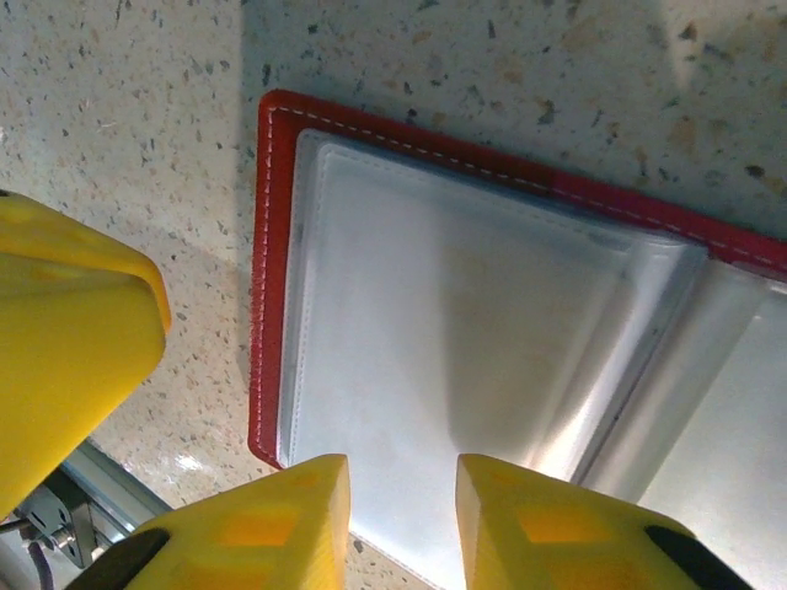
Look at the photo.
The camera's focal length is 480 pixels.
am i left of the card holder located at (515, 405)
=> yes
